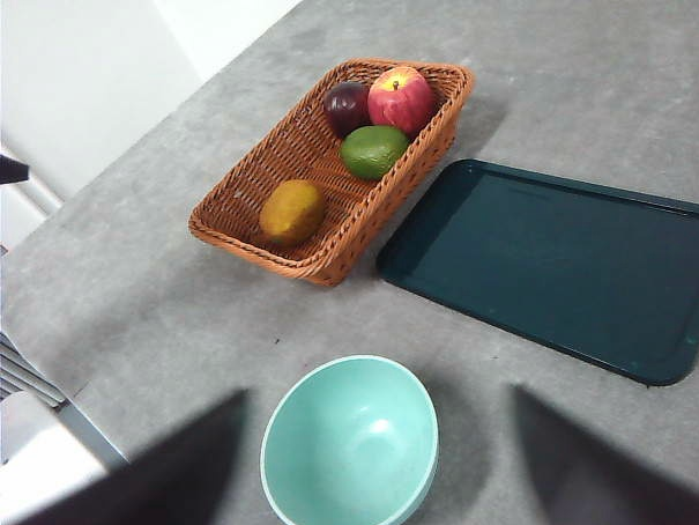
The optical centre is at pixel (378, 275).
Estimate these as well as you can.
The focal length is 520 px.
Operator: Report the 3D vector pointing from the gripper's fingertips to the golden fruit. Axes: x right, y down, z forward. Units: cm.
Robot: (-8.4, -9.2, 37.3)
